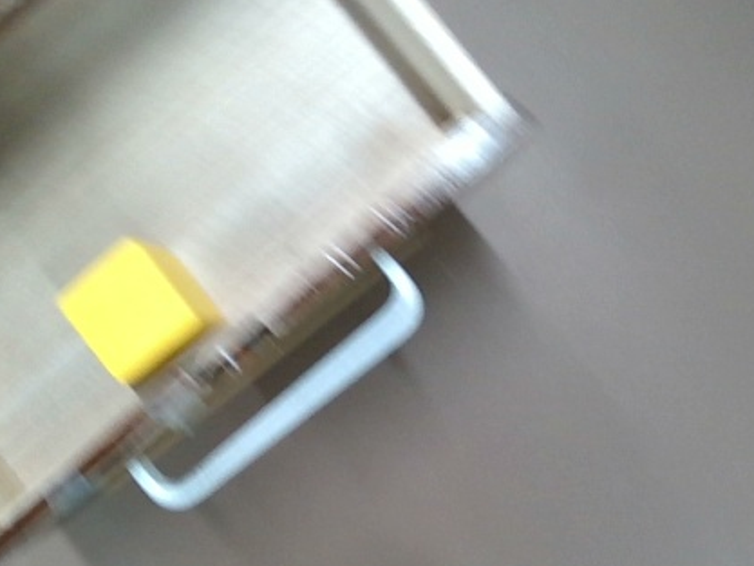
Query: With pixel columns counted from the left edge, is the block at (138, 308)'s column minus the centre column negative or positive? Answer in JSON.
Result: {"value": "negative"}
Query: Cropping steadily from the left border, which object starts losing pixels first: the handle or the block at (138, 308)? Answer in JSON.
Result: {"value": "the block"}
